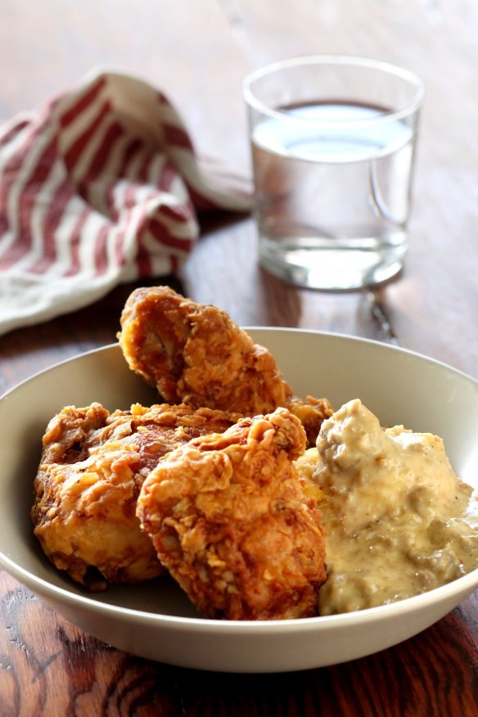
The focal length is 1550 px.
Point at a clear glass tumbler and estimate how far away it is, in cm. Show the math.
Location: (332, 167)
Endpoints: (332, 56), (332, 290)
Span in pixels = 290 - 56 = 234 px
Physical span ≈ 10.3 cm
Depth = focal length × physical span / span in pixels = 1550 × 10.3 / 234 = 68.2 cm
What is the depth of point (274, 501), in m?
0.478
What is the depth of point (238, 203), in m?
0.760
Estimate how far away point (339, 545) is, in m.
0.494
